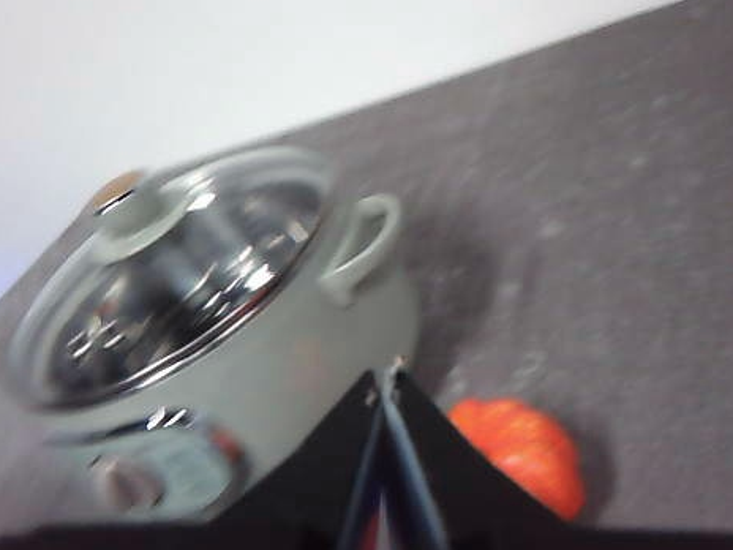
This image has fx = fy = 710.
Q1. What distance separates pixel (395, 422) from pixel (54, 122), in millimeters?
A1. Around 1113 millimeters.

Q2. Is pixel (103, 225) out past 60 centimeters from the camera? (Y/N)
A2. N.

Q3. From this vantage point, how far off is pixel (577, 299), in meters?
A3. Around 0.460 meters.

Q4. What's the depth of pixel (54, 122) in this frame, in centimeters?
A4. Around 108.2 centimeters.

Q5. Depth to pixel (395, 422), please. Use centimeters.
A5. Around 10.7 centimeters.

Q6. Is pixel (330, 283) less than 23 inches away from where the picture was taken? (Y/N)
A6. Y.

